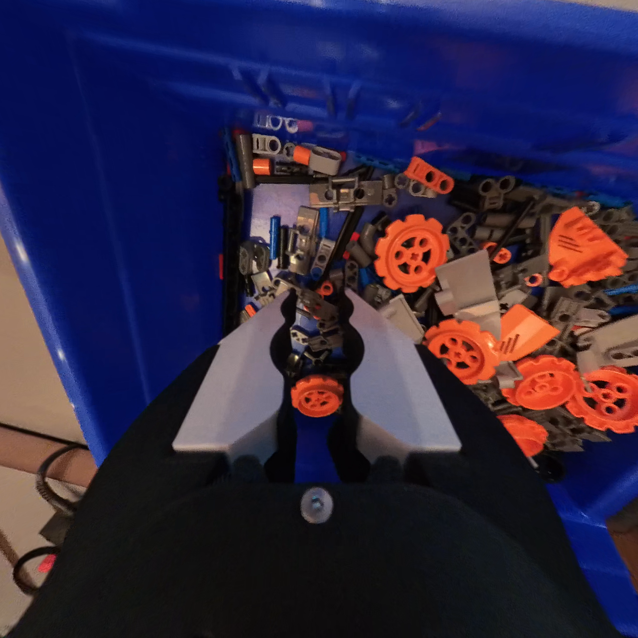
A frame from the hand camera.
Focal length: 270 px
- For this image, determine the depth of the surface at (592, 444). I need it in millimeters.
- 180 mm
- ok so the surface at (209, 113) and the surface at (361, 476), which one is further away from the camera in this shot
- the surface at (361, 476)
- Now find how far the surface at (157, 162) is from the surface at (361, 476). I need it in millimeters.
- 200 mm
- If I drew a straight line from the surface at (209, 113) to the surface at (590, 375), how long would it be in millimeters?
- 247 mm
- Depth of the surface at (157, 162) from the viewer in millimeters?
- 102 mm
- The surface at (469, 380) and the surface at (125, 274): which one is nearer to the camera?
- the surface at (125, 274)
